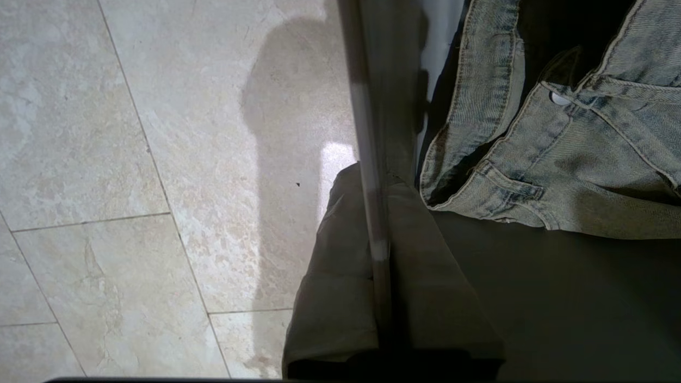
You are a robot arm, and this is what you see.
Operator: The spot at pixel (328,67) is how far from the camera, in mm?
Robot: 485mm
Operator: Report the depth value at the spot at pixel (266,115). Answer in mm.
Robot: 519mm
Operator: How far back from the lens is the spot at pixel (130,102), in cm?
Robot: 54.3cm
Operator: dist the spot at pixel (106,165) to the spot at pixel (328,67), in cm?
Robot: 40.9cm
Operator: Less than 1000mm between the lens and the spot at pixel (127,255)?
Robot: Yep
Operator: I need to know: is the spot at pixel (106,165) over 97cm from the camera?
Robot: Nope
